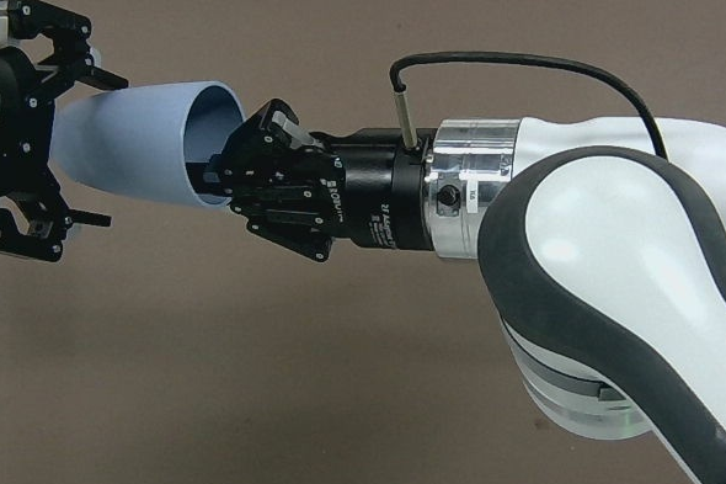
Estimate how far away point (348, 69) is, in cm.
87.0
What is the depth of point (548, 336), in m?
0.340
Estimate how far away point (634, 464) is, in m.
0.837
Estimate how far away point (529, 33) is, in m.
0.874
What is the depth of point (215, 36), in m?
0.874
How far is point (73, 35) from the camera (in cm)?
50.7
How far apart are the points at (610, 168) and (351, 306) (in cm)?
52.7
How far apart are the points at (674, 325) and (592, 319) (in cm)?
3.1
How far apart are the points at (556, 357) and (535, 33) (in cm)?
57.9
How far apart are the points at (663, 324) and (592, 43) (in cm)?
61.1
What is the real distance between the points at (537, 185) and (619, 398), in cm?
11.6
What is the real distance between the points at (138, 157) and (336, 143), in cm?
11.9
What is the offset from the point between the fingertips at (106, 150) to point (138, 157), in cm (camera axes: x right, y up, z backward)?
3.9, -1.0, 5.8
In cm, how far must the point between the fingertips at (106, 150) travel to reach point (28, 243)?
9.9
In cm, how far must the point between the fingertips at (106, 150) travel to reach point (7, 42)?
10.8
